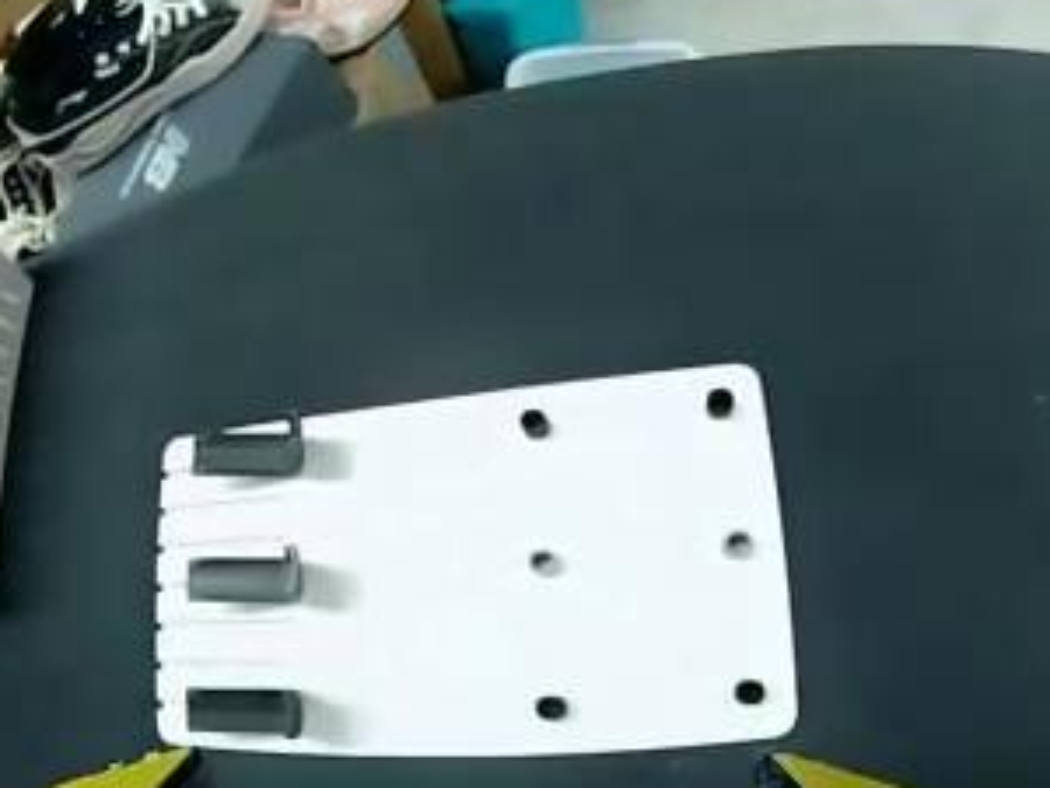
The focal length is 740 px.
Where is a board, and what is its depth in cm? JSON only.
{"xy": [470, 558], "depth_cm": 31.8}
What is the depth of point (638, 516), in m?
0.305
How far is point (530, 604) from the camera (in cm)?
30.7
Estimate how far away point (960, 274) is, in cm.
29.9
